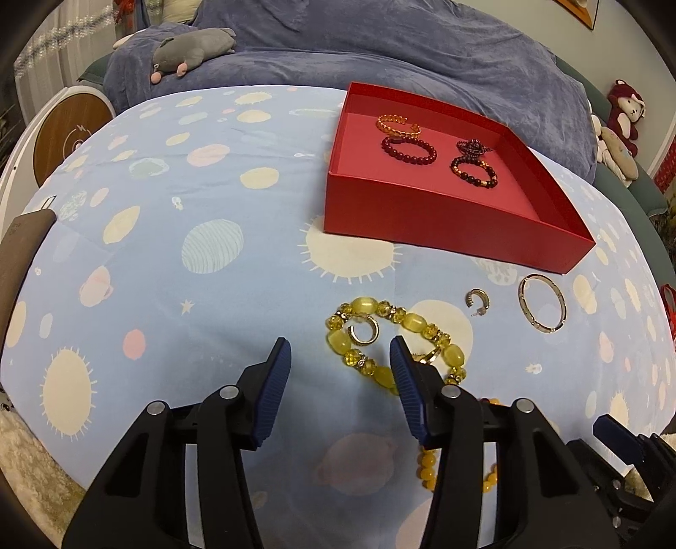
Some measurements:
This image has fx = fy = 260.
What's the z-distance of pixel 424,404 from the camera? I need it in centimetres.
Answer: 7.1 cm
camera to pixel 437,308 distance pls
I need it in centimetres.
Answer: 15.5 cm
Is pixel 486,255 more in the foreground than pixel 436,181?
Answer: Yes
Which is the far one, pixel 249,360 or pixel 139,221?
Answer: Pixel 139,221
I want to know how far pixel 483,292 is from the camera. I need it in centimetres.
Answer: 16.4 cm
